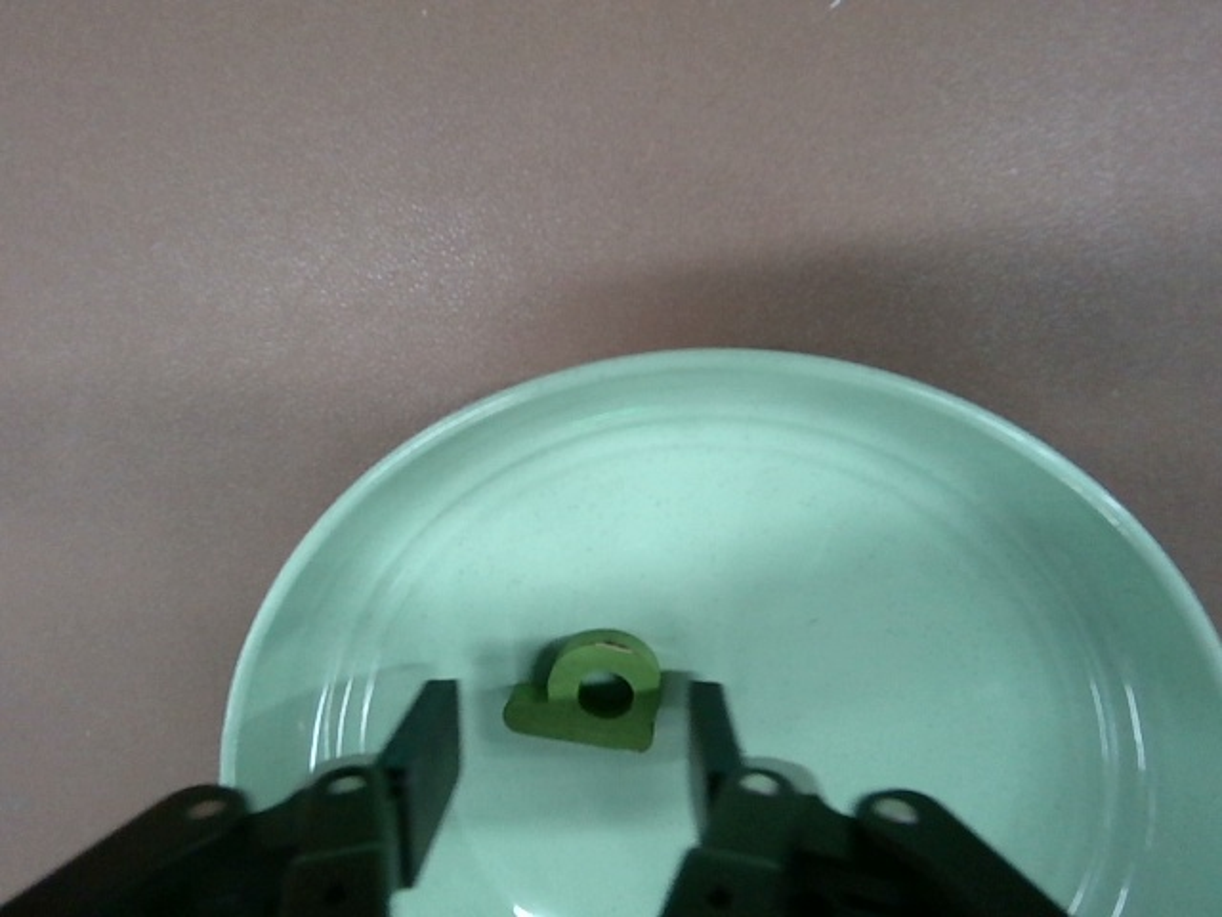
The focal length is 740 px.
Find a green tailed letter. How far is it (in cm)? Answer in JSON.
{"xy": [589, 690], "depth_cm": 15.9}
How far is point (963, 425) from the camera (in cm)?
12.5
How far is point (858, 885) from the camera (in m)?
0.102
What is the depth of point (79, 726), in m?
0.182
